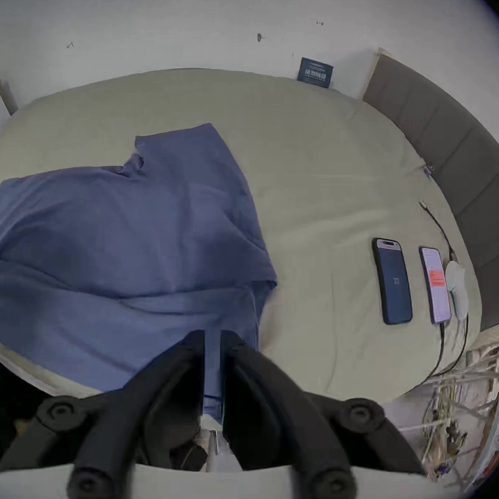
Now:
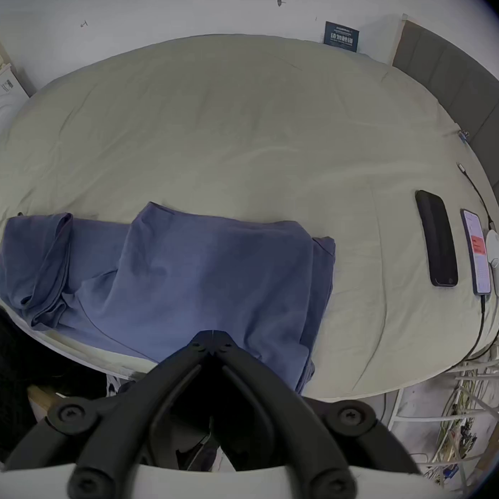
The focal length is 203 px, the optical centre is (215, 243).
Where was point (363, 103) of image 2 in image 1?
[329, 151]
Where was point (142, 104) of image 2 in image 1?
[117, 151]
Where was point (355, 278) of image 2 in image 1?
[308, 329]
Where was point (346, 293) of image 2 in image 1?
[299, 342]
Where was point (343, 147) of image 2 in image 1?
[304, 204]
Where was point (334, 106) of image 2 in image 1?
[299, 158]
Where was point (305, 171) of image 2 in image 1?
[266, 233]
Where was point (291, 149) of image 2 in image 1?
[254, 210]
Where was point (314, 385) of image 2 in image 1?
hidden
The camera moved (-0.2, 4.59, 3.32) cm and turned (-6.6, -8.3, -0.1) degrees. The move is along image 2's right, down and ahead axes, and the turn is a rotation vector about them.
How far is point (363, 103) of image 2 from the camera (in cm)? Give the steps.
Same point in image 1: (329, 151)
Lens distortion: too large to triangulate
Estimated depth ≈ 28.1 cm
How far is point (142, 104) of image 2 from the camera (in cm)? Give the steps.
Same point in image 1: (117, 151)
Lens distortion: too large to triangulate
Estimated depth ≈ 32.9 cm
